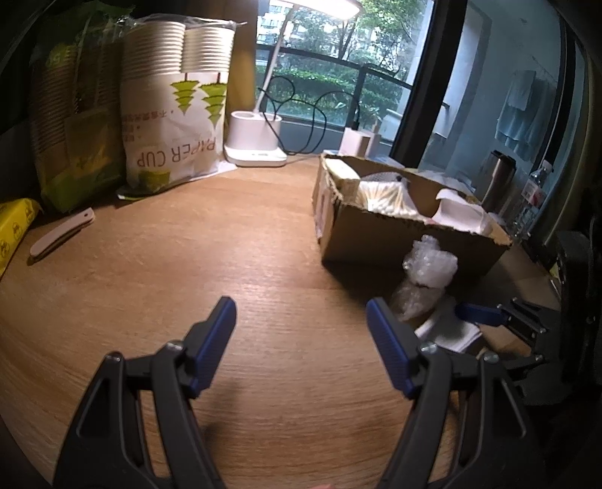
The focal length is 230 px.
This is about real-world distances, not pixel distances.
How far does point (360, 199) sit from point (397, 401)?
0.185 meters

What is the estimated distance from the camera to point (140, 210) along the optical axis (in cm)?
21.4

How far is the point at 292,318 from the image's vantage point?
0.539 feet

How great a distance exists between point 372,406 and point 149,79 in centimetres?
34.5

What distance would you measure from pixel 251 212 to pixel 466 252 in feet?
0.816

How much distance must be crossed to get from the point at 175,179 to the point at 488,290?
44.4cm

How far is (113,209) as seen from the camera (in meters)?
0.202

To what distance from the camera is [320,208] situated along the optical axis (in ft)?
0.779

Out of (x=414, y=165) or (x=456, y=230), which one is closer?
(x=456, y=230)

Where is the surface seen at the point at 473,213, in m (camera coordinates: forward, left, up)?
(0.231, -0.223, 0.038)

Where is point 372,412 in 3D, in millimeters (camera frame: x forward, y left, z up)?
(116, -49, -112)

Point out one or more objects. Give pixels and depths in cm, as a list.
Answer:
- table (158, 285): 15.5 cm

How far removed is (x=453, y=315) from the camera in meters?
0.181

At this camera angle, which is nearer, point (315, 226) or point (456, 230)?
point (456, 230)

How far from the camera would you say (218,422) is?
9.6 centimetres

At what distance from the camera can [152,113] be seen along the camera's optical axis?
179mm

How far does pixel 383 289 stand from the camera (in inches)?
8.11

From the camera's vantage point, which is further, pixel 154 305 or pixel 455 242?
pixel 455 242
